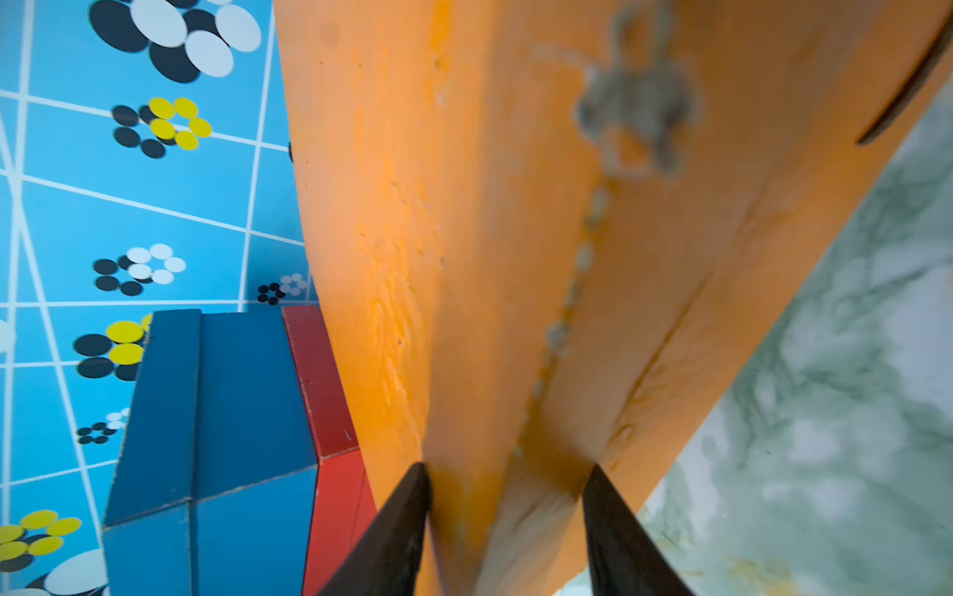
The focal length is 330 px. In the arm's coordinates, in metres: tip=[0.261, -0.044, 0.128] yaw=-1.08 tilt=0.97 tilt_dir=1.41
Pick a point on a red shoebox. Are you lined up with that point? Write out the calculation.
Red shoebox: pixel (330, 392)
Spot straight below the gripper: (497, 481)
Error right in the image ≈ -0.291 m
Error up in the image ≈ -0.031 m (measured parallel to the ground, though from here the point appears above the landing spot)
Image right, in the arm's axes = (cos(yaw), sin(yaw)) = (cos(-1.08), sin(-1.08)) = (0.471, -0.882)
Image up, in the arm's axes = (-sin(yaw), cos(yaw)) = (0.882, 0.471)
Move = error right * image right + error up * image up = -0.291 * (0.471, -0.882) + (-0.031) * (0.882, 0.471) = (-0.164, 0.242) m
Target = tip + move = (0.261, -0.044) + (-0.164, 0.242) = (0.097, 0.198) m
Distance to move = sqrt((-0.164)^2 + 0.242^2) = 0.292 m
Lined up (within 0.02 m)? 0.292 >= 0.02, so no
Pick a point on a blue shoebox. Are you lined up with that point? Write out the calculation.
Blue shoebox: pixel (247, 412)
Spot straight below the gripper: (497, 481)
Error right in the image ≈ -0.296 m
Error up in the image ≈ -0.039 m (measured parallel to the ground, though from here the point appears above the landing spot)
Image right, in the arm's axes = (cos(yaw), sin(yaw)) = (cos(-1.08), sin(-1.08)) = (0.471, -0.882)
Image up, in the arm's axes = (-sin(yaw), cos(yaw)) = (0.882, 0.471)
Move = error right * image right + error up * image up = -0.296 * (0.471, -0.882) + (-0.039) * (0.882, 0.471) = (-0.174, 0.243) m
Target = tip + move = (0.261, -0.044) + (-0.174, 0.243) = (0.087, 0.199) m
Distance to move = sqrt((-0.174)^2 + 0.243^2) = 0.299 m
Lined up (within 0.02 m)? 0.299 >= 0.02, so no
